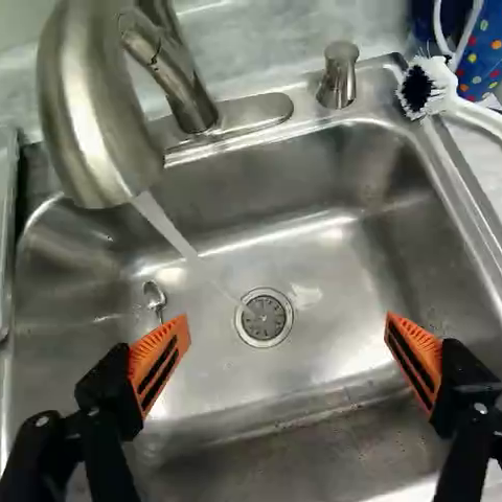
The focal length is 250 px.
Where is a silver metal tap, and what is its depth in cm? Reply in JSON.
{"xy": [336, 93], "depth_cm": 33.1}
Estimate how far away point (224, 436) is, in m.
0.407
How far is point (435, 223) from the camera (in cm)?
31.5
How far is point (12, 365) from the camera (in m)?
0.266
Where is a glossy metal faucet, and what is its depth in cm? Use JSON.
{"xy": [106, 156], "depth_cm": 11.1}
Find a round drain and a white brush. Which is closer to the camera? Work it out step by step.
Round drain: pixel (265, 326), depth: about 47.9 cm
White brush: pixel (427, 91), depth: about 29.2 cm
Comparison: 29.2 < 47.9
Closer to the camera: white brush
